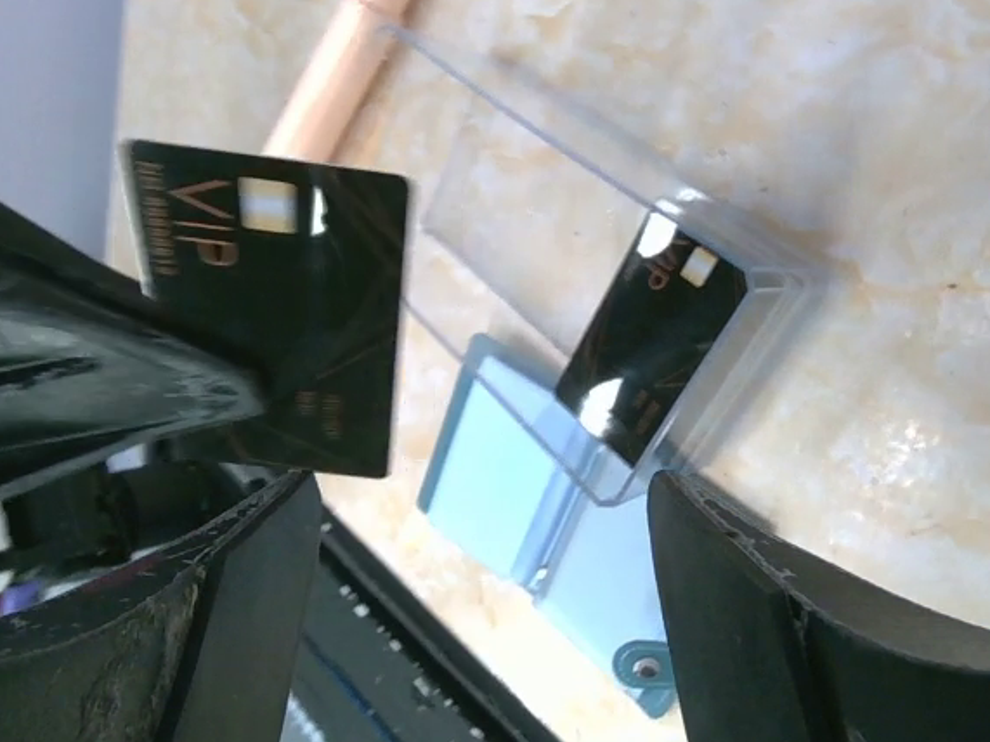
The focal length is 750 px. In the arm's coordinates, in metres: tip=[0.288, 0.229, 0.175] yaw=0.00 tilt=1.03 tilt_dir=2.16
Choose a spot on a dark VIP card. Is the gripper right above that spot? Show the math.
Dark VIP card: at (271, 233)
Going straight down, the gripper lands at: (798, 415)
Gap right in the image: about -0.034 m
Gap up in the image: about 0.050 m
Image right, in the arm's axes = (cos(yaw), sin(yaw)) = (cos(0.00), sin(0.00)) = (1.000, 0.000)
Image up, in the arm's axes = (-sin(yaw), cos(yaw)) = (0.000, 1.000)
Move = gap right * image right + gap up * image up = -0.034 * (1.000, 0.000) + 0.050 * (0.000, 1.000) = (-0.034, 0.050) m
Target = tip + move = (0.288, 0.229) + (-0.034, 0.050) = (0.254, 0.279) m
Distance to move = sqrt((-0.034)^2 + 0.050^2) = 0.060 m
Lined up (within 0.02 m)? 0.060 >= 0.02, so no
